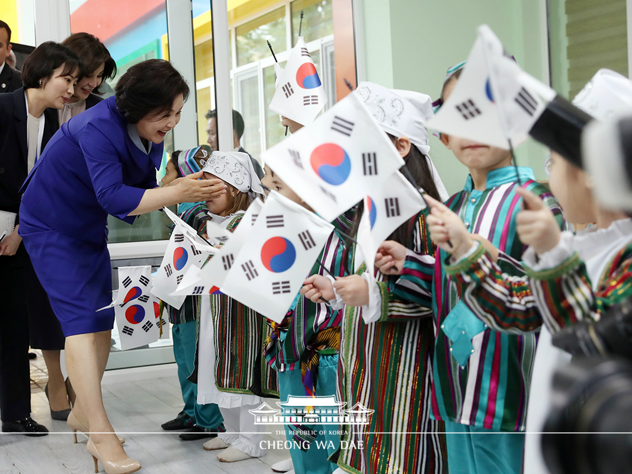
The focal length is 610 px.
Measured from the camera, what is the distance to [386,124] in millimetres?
1351

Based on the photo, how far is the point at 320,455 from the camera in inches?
67.9

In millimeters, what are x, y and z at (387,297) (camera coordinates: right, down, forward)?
(145, 122, 1232)

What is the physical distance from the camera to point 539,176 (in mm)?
4384

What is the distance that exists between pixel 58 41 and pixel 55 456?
2.20 m

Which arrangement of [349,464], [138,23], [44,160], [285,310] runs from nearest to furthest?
1. [285,310]
2. [349,464]
3. [44,160]
4. [138,23]

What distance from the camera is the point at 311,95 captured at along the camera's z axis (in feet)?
5.79

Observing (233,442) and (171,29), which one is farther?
(171,29)

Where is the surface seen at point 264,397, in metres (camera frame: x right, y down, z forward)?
(-0.19, 0.59, 2.23)

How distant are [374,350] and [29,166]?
1.81 metres

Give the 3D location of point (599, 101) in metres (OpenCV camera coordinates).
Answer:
(0.40, -0.19, 0.87)

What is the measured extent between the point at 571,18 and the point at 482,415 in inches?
148

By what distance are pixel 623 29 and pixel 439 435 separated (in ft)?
11.0

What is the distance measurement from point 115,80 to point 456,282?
10.0ft

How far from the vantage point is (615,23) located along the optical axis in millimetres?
3772

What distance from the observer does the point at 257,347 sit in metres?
2.16

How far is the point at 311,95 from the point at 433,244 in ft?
2.24

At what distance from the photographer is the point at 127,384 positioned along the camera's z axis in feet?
11.2

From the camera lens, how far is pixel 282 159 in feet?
3.09

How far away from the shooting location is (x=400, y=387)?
1.29 m

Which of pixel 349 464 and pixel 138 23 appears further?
pixel 138 23

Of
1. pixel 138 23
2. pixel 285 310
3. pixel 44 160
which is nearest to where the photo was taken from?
pixel 285 310
